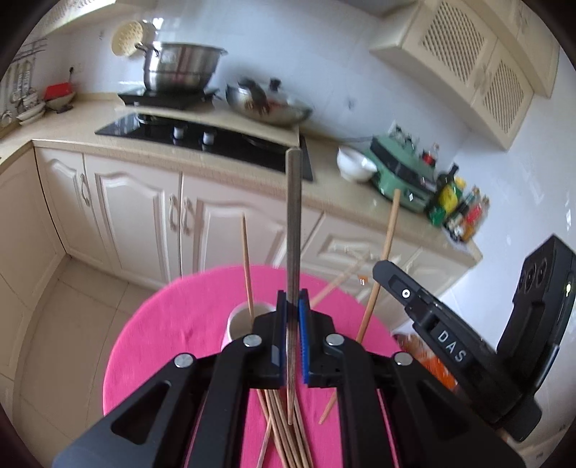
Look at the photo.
Which is more close to camera, the white cup at x=239, y=319 or the point at x=465, y=291? the white cup at x=239, y=319
Tell me how far it is between the point at x=191, y=246 and the pink tablecloth at x=162, y=324. Answer in millimetres. about 457 millimetres
how far away is the point at x=136, y=213 from the camera in this shot
Answer in millimetres. about 615 millimetres
Calculate the distance from the white cup at x=239, y=319 to the point at x=163, y=96. Answer in millimetres. about 699 millimetres
